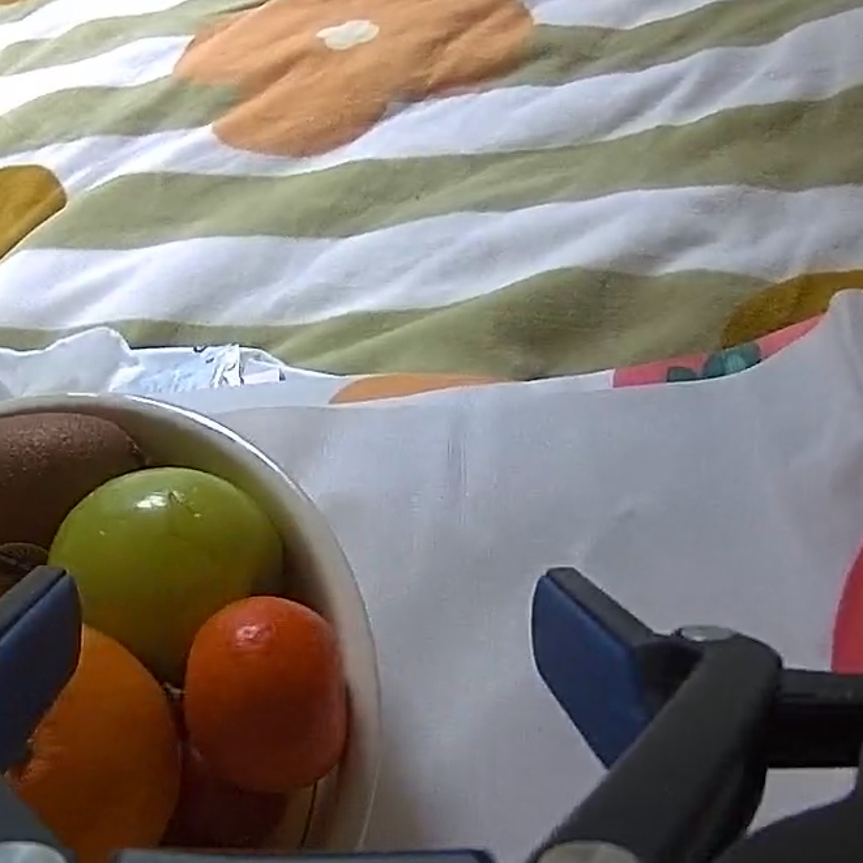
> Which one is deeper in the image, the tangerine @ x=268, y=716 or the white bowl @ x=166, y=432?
The white bowl.
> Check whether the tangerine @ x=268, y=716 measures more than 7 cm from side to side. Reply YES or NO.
NO.
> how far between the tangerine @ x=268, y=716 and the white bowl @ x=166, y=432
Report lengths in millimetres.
About 97 mm.
